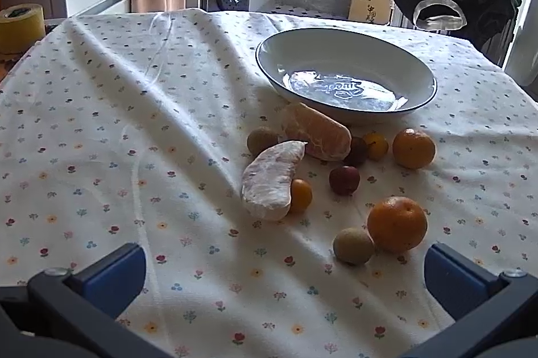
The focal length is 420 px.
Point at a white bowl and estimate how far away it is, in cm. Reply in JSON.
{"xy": [346, 78], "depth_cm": 50.5}
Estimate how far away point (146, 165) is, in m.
0.346
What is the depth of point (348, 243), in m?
0.282
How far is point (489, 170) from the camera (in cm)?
39.9
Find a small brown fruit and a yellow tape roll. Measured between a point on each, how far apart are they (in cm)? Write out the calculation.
Small brown fruit: pixel (353, 246), depth ≈ 28.1 cm
Yellow tape roll: pixel (17, 29), depth ≈ 48.9 cm
Difference in the image plane ≈ 48.1 cm
Depth difference = 48.9 - 28.1 = 20.8 cm
Distance = sqrt(difference in the image plane^2 + depth difference^2) = sqrt(48.1^2 + 20.8^2) = 52.4 cm
